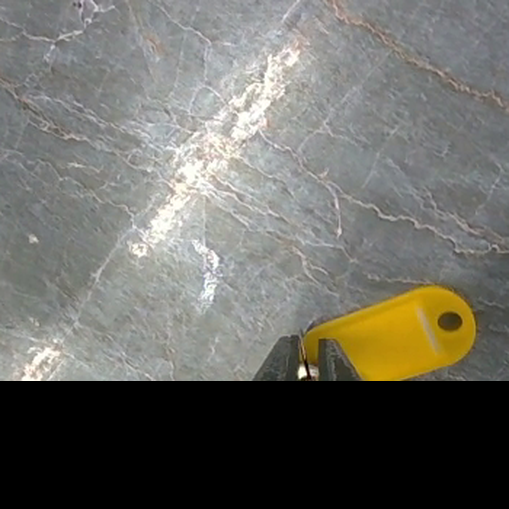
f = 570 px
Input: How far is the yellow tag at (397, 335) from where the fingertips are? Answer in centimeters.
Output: Approx. 2.4 centimeters.
